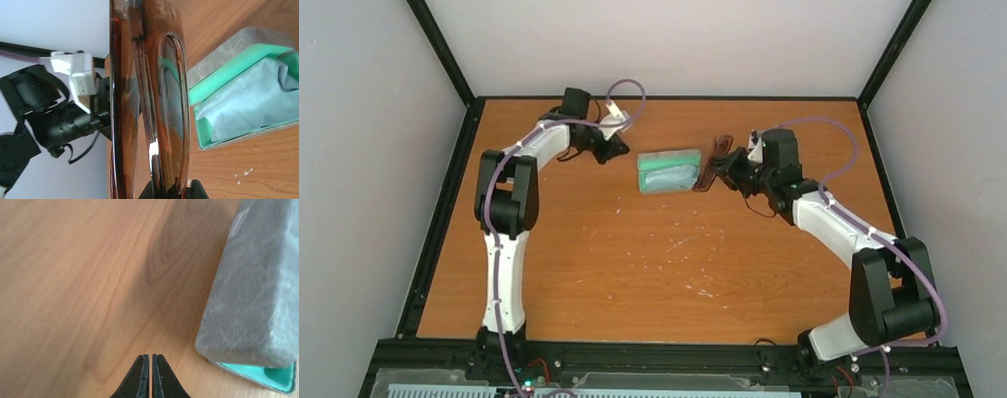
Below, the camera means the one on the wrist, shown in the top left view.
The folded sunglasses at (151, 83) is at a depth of 2.8 inches.
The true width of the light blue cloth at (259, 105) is 2.4 inches.
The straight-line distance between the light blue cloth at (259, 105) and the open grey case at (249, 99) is 0.5 inches.
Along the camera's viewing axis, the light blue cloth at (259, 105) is 9.7 inches out.
